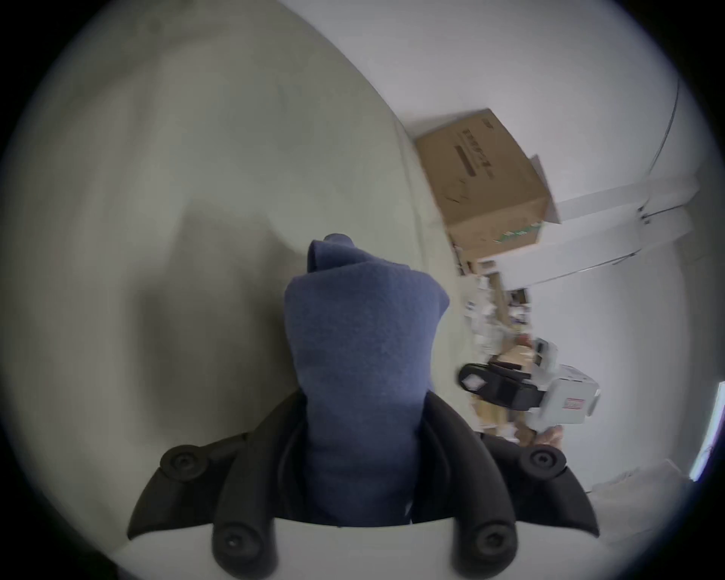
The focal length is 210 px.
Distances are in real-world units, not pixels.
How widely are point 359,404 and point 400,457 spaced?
2.6 centimetres

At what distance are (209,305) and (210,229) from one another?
0.135 ft

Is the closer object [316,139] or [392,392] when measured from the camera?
[392,392]

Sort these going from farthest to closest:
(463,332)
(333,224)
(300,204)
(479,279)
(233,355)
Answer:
(479,279)
(463,332)
(333,224)
(300,204)
(233,355)

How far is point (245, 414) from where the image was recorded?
8.7 cm

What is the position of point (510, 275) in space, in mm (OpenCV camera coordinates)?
(2091, -226, 2577)

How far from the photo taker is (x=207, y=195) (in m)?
0.093

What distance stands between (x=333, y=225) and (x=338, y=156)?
0.373ft

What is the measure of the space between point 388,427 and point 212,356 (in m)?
0.084

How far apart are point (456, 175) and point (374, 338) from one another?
102.6cm

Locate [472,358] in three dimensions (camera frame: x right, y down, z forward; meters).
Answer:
(0.380, 0.233, 0.663)

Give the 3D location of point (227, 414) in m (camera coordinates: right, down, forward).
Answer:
(-0.065, 0.059, 0.079)

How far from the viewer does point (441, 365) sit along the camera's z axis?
35.5 cm

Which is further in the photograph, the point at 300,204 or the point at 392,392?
the point at 300,204

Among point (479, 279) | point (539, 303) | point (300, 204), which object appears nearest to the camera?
point (300, 204)

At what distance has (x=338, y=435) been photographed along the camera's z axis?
67 millimetres

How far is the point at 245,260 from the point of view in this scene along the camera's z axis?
0.110 m

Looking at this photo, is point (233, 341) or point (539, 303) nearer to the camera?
point (233, 341)

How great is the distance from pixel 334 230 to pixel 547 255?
11.156 ft

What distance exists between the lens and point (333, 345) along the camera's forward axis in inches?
3.00

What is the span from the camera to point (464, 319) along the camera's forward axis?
67.2 centimetres

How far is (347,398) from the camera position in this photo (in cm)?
7.1

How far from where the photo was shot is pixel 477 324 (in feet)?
2.504
